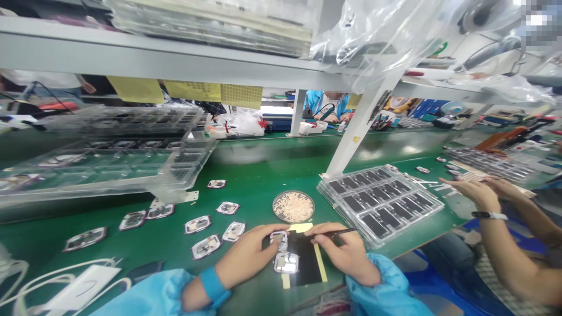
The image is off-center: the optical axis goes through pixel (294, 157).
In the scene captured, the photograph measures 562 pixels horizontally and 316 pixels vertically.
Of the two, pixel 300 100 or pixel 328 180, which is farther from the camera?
pixel 300 100

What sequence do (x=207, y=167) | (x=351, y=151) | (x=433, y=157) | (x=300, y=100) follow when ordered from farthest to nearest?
(x=433, y=157)
(x=300, y=100)
(x=207, y=167)
(x=351, y=151)

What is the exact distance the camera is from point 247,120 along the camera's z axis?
2.170ft

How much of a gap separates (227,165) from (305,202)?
0.360 meters

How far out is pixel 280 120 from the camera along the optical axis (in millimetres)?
815

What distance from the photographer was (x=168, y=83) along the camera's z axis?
0.468 m

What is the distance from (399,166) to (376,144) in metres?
0.762

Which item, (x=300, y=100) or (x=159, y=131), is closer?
(x=159, y=131)

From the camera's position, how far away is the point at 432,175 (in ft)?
2.022

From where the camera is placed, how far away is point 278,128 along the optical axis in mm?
846

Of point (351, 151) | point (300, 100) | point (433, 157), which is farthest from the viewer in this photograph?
point (433, 157)

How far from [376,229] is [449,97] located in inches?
22.72

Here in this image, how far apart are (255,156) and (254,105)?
0.301 meters

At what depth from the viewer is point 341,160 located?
1.435 feet

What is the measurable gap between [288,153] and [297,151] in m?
0.051

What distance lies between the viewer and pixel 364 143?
122.0cm

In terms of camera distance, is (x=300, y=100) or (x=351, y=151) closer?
(x=351, y=151)

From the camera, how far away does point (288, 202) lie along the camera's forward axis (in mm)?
394

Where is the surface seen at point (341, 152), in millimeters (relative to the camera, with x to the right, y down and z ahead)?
(144, -19, 421)

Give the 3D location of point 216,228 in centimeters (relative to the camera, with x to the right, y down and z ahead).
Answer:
(-19.0, 22.9, 32.7)

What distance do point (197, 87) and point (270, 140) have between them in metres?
0.433

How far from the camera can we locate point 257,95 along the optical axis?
58.5 cm

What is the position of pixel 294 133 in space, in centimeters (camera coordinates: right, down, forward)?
(-0.3, -18.2, 79.4)
